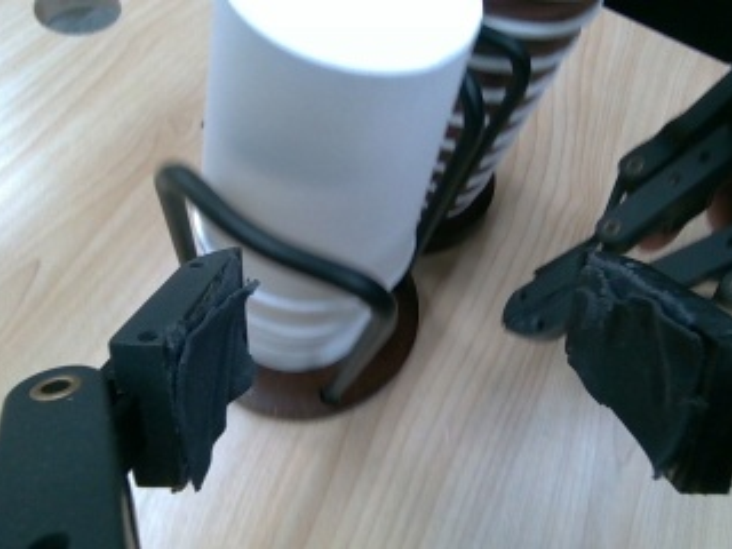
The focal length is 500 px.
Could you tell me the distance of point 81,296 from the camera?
0.730 feet

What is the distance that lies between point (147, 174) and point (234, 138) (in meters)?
0.164

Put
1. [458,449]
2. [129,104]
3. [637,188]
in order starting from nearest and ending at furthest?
1. [637,188]
2. [458,449]
3. [129,104]

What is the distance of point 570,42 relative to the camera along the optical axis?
0.177 m

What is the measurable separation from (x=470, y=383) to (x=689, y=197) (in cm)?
12.1

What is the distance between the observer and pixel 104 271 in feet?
0.755

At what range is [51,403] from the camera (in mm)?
62

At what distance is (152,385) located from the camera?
68 mm

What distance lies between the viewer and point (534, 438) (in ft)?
0.756

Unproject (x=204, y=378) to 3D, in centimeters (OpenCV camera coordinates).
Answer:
(-2.6, 1.6, 7.8)

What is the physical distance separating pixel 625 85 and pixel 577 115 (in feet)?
0.195

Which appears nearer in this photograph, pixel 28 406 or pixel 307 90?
pixel 28 406

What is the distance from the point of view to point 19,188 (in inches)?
9.48

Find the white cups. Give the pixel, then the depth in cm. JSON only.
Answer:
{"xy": [332, 147], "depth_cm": 11.1}

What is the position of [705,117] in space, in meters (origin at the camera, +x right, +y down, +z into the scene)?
(0.107, -0.049, 0.156)

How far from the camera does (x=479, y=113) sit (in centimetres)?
14.4

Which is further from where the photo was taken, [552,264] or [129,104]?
[129,104]

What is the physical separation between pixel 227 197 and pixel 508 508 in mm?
177
